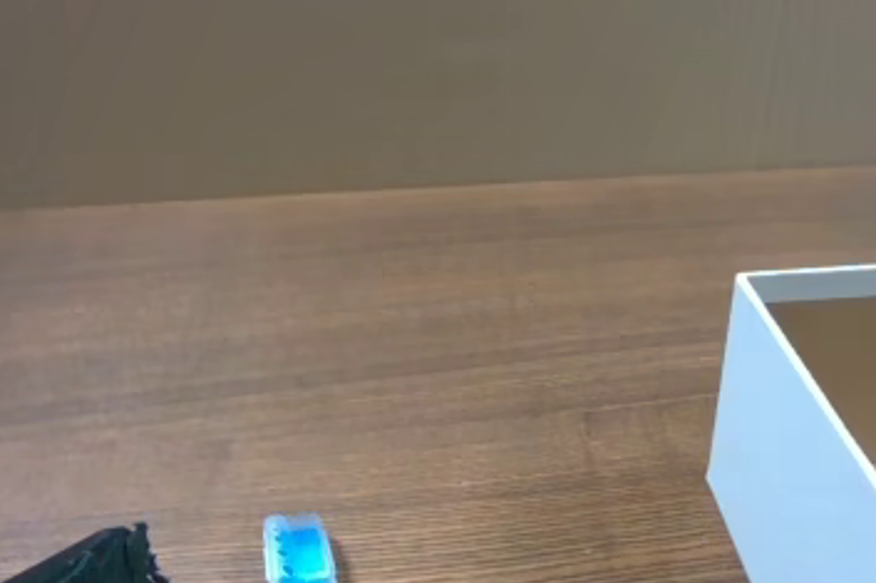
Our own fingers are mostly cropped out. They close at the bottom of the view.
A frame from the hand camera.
Prompt: Would you need to slide right to line up with the toothbrush? Write 1 for yes and 0 for no.
Response: 0

Prompt: So how far away from us is the toothbrush in this picture?
Response: Roughly 0.290 meters.

